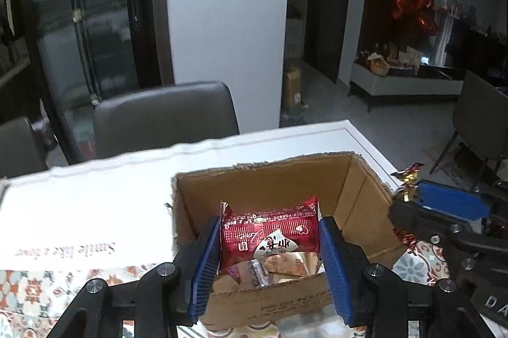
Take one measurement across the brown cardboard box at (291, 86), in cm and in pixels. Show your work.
Physical span ≈ 26.6 cm
Edge pixels: (291, 65), (291, 108)
Span in the image = 108 - 65 = 43 px
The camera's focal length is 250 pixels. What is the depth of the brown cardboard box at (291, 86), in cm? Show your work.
Depth = focal length · physical span / span in the image = 250 · 26.6 / 43 = 154.7 cm
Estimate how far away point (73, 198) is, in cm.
41.2
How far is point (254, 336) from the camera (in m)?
0.264
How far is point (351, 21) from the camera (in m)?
2.241
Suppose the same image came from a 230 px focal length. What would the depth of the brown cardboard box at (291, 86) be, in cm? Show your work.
Depth = focal length · physical span / span in the image = 230 · 26.6 / 43 = 142.3 cm
